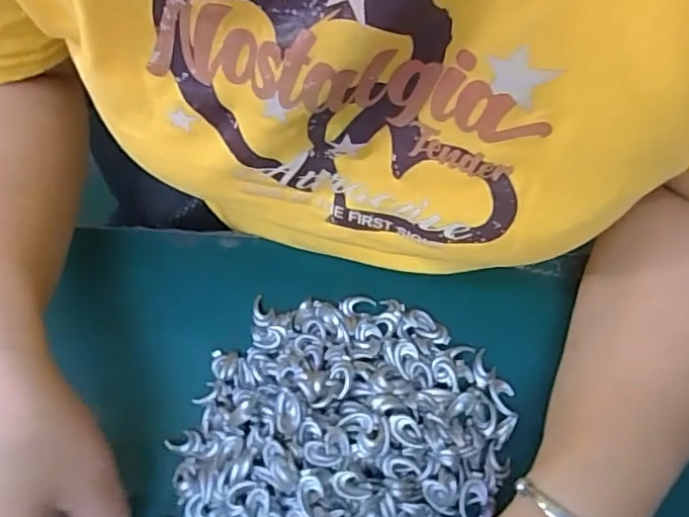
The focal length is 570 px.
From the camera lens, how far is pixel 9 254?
0.268 meters

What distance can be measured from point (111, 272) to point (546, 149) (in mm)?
272

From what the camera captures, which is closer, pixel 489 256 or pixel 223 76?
pixel 223 76

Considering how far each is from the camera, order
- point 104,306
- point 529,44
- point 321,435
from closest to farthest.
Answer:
point 529,44, point 321,435, point 104,306

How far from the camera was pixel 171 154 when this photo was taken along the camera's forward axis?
0.830ft

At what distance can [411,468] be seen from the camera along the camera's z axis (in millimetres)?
283

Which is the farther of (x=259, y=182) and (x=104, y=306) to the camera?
(x=104, y=306)

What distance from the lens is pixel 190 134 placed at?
0.780ft

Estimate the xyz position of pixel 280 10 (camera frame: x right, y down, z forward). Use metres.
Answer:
(-0.021, -0.084, 0.189)

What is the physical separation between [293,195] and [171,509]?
17.1 centimetres

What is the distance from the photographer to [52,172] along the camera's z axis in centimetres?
30.5

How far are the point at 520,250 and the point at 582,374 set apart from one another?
0.228 feet

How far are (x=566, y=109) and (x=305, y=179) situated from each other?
0.368ft

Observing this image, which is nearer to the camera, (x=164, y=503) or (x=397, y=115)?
(x=397, y=115)

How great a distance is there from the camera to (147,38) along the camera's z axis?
209 mm

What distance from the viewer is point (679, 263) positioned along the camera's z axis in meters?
0.251

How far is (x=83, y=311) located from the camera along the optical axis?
352mm

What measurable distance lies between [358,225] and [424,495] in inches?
5.33

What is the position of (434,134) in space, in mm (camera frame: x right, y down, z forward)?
(34, -46, 208)

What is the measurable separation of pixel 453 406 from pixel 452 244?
99mm

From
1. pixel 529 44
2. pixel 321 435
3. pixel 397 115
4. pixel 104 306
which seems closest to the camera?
pixel 529 44

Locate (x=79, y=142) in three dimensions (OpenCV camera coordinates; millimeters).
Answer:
(-149, -67, 330)

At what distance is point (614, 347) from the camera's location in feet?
0.839
